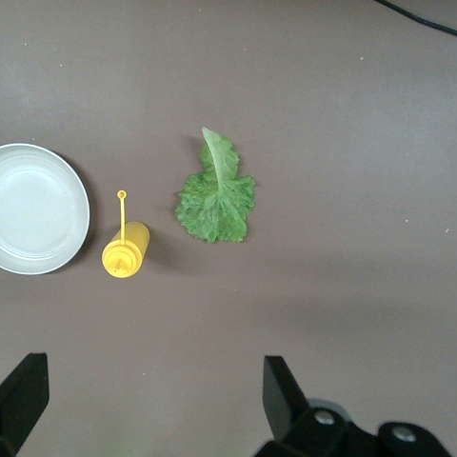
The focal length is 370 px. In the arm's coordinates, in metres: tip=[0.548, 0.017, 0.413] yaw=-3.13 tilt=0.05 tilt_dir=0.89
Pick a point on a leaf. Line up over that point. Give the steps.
Leaf: at (217, 199)
Spot straight below the gripper: (182, 226)
Gap right in the image: about 0.051 m
Gap up in the image: about 0.042 m
Image right, in the arm's axes = (cos(yaw), sin(yaw)) = (cos(-3.13), sin(-3.13)) = (-1.000, -0.012)
Image up, in the arm's axes = (-sin(yaw), cos(yaw)) = (0.012, -1.000)
Move = gap right * image right + gap up * image up = 0.051 * (-1.000, -0.012) + 0.042 * (0.012, -1.000) = (-0.050, -0.043) m
Goal = tip + move = (0.548, 0.017) + (-0.050, -0.043) = (0.498, -0.026) m
Distance to move = sqrt((-0.050)^2 + (-0.043)^2) = 0.066 m
Lined up before moving (within 0.02 m)? 0.066 >= 0.02, so no
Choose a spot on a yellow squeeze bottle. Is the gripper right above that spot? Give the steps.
Yellow squeeze bottle: at (125, 251)
Spot straight below the gripper: (182, 226)
Gap right in the image: about -0.064 m
Gap up in the image: about -0.007 m
Image right, in the arm's axes = (cos(yaw), sin(yaw)) = (cos(-3.13), sin(-3.13)) = (-1.000, -0.012)
Image up, in the arm's axes = (-sin(yaw), cos(yaw)) = (0.012, -1.000)
Move = gap right * image right + gap up * image up = -0.064 * (-1.000, -0.012) + (-0.007) * (0.012, -1.000) = (0.064, 0.008) m
Goal = tip + move = (0.548, 0.017) + (0.064, 0.008) = (0.612, 0.025) m
Distance to move = sqrt(0.064^2 + 0.008^2) = 0.064 m
Lined up (within 0.02 m)? 0.064 >= 0.02, so no
